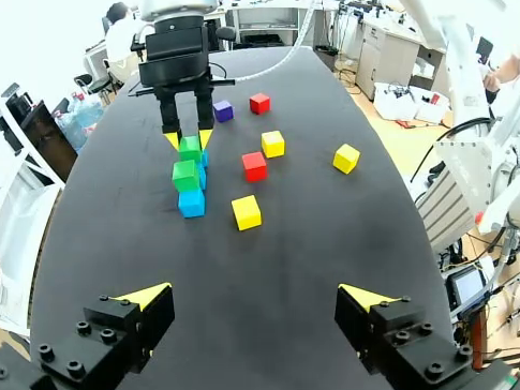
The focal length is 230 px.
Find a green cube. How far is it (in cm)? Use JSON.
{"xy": [184, 173], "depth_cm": 28.8}
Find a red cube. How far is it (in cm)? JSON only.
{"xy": [254, 162], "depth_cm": 32.8}
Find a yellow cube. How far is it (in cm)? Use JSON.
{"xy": [247, 211], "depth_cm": 28.5}
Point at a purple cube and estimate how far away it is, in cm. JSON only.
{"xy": [223, 108], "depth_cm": 41.2}
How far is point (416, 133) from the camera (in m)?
1.537
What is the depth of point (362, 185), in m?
0.329
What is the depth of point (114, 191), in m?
0.358
